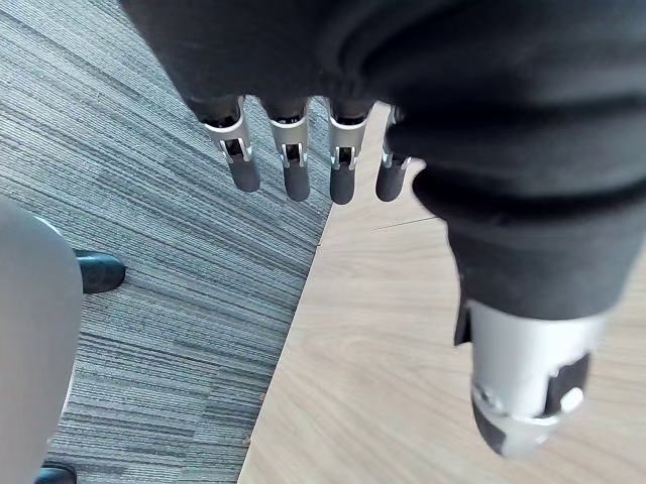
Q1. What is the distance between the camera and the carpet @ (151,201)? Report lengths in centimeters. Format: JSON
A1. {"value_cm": 54.9}

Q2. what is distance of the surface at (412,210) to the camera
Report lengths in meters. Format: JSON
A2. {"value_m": 0.555}

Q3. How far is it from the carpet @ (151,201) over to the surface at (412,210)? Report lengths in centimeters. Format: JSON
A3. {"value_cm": 46.6}

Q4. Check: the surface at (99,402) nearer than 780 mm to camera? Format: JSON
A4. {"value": true}

